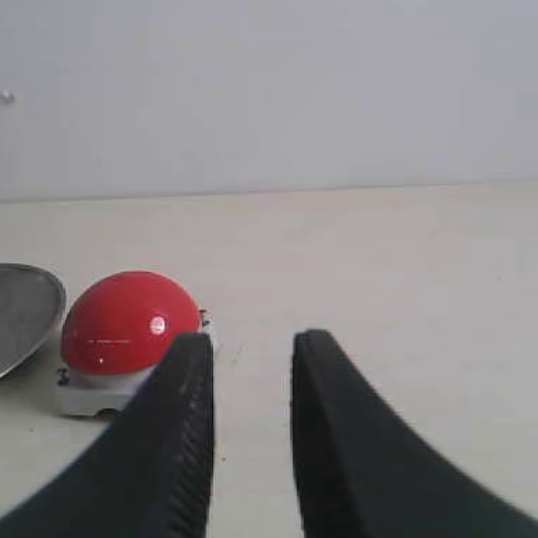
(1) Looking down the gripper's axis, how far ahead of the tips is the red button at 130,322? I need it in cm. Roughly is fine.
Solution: Close to 26 centimeters.
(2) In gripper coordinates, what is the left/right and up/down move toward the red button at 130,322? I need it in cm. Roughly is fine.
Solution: Move 7 centimeters left and 15 centimeters down.
